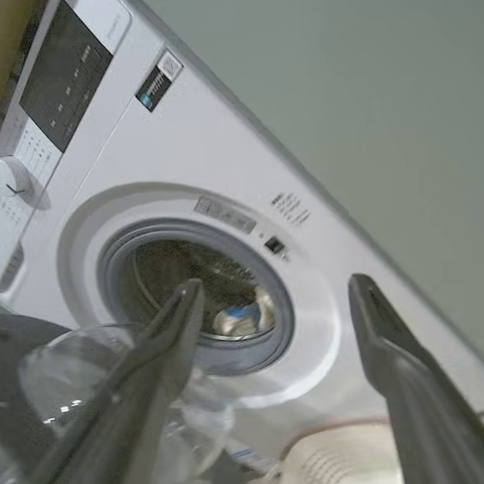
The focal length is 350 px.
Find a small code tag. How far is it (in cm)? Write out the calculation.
Pixel: (210, 208)
Opposite edges: (198, 202), (254, 226)
Span in pixels = √((254 − 198)² + (226 − 202)²) = 61 px
Actual span ≈ 7.8 cm
Distance from the camera = focal length × actual span ÷ span in pixels = 350 × 7.8 ÷ 61 = 44.8 cm
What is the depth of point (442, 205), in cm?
38.2
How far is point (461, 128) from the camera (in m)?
0.34
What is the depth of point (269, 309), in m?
0.64
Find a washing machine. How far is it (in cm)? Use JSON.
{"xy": [146, 193], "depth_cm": 45.6}
